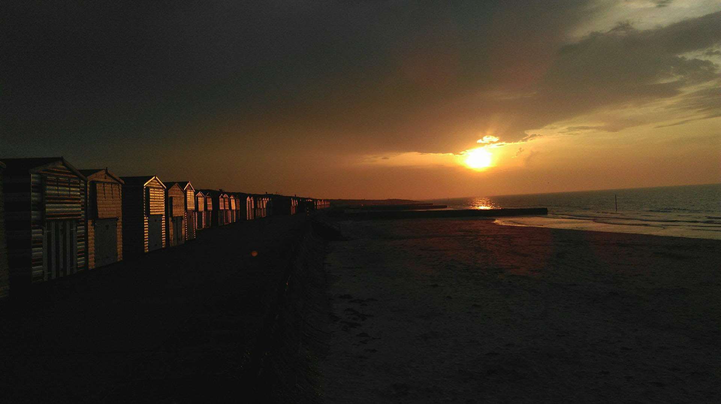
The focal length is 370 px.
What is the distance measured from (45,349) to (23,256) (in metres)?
7.90

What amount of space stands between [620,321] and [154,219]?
24.6m

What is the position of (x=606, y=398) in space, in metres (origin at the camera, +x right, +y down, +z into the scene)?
(5.01, 4.00, 7.62)

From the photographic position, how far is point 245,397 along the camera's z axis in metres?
5.55

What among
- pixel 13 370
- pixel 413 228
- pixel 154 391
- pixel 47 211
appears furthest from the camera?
pixel 413 228

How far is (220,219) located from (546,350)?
141 ft

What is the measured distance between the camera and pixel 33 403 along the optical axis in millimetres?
5719

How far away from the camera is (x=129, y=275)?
52.1 ft

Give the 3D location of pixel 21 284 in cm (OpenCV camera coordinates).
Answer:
(-1212, 293, 1338)

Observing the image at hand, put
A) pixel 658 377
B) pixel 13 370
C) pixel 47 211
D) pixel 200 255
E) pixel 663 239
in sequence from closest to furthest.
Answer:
1. pixel 13 370
2. pixel 658 377
3. pixel 47 211
4. pixel 200 255
5. pixel 663 239

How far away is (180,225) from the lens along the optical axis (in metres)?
28.2

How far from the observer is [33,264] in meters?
13.6

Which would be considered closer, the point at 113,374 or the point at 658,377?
the point at 113,374

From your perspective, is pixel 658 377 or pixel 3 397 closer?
pixel 3 397

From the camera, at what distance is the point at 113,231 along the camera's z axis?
1953 centimetres

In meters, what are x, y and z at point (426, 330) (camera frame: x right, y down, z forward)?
(2.02, 3.93, 11.47)

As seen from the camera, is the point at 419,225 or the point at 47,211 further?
the point at 419,225

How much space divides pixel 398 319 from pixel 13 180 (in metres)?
14.7

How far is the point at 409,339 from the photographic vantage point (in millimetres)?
10727

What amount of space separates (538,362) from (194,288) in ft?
35.6

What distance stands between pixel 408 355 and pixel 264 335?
3.88 meters

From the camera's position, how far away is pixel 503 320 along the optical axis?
12.3 meters

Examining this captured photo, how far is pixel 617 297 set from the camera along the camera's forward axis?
14.6 m
